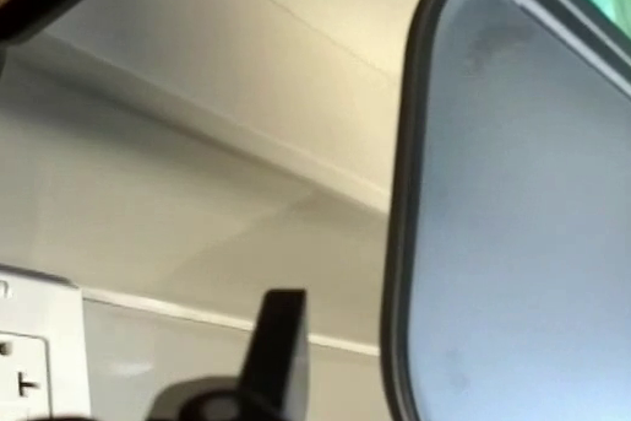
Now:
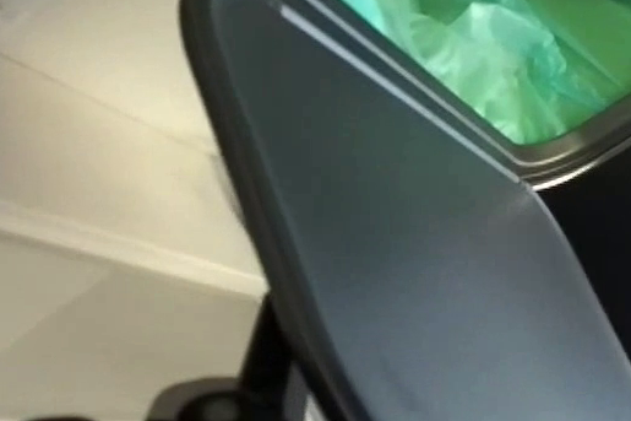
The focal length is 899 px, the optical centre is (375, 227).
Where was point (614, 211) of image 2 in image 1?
out of view
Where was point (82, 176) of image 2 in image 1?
[305, 106]
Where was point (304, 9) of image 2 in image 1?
out of view
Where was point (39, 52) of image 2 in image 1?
out of view
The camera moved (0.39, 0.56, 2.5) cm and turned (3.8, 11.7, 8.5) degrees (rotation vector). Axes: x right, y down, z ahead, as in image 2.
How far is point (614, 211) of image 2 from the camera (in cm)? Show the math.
In image 1: out of view, so can't triangulate
Depth ≈ 56.6 cm
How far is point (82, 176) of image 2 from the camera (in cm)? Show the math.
In image 1: (305, 106)
Lens distortion: small
Without the rotation = (305, 106) rotated by (-3.8, -11.7, -8.5) degrees = (103, 189)
Shift in x = 103 − 82 = 21 px
Pixels from centre = 103 − 375 = -272 px
Depth = (focal length × move right − pixels from centre × move ahead) / shift = (899 × 0.39 − (-272) × 2.5) / 21 = (350.61 − (-680)) / 21 = 1030.61 / 21 = 49.1 cm
